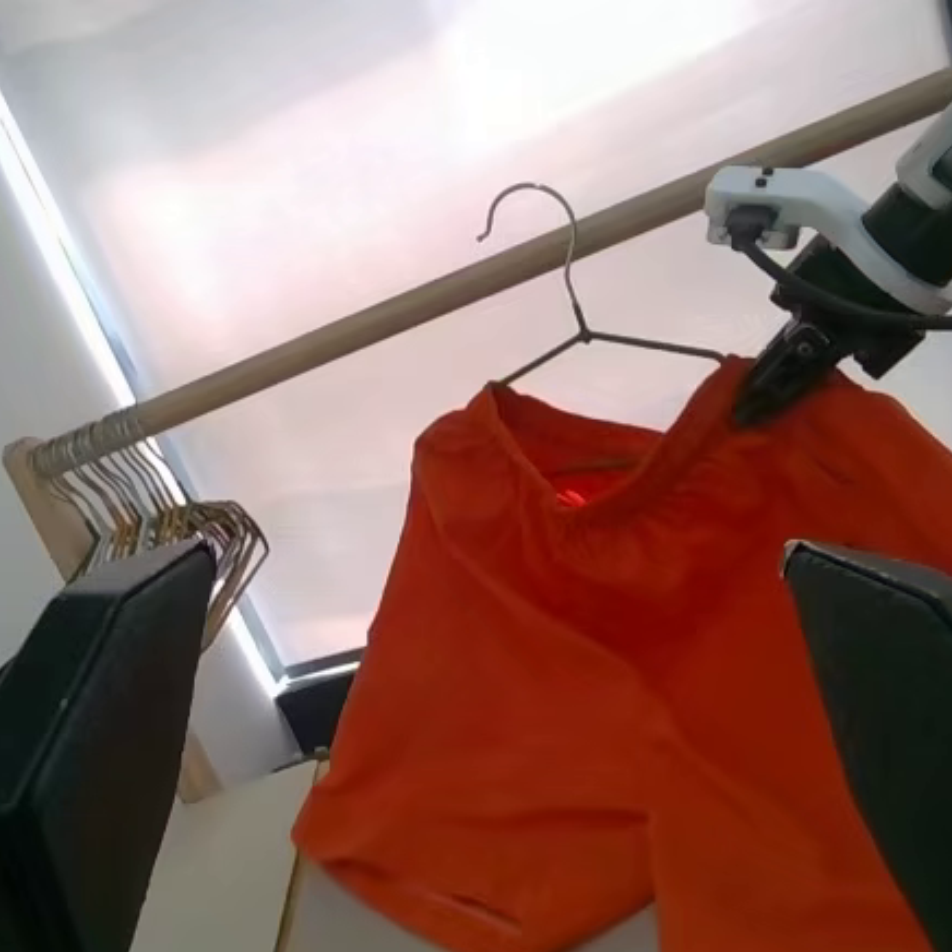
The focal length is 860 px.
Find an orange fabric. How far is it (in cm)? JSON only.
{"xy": [584, 732], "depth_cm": 46.0}
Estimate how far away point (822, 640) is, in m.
0.100
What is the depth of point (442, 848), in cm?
47.1
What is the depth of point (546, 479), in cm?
47.9
